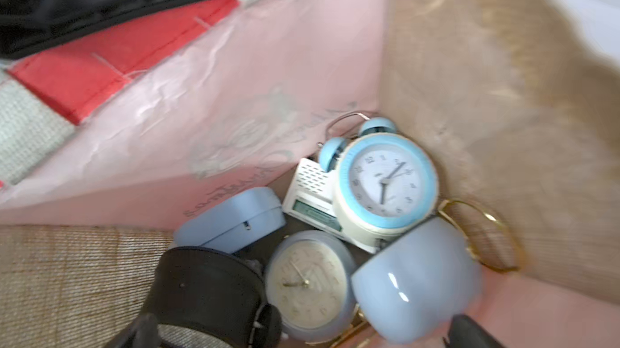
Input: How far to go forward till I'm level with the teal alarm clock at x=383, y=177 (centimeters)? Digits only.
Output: 15.0
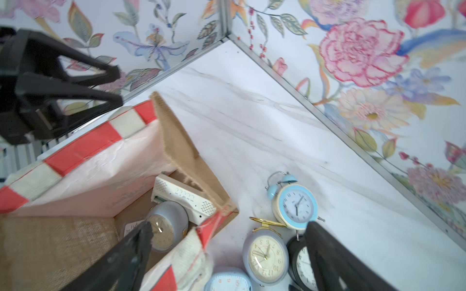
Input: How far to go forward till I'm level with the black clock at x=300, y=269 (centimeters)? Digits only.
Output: 10.7
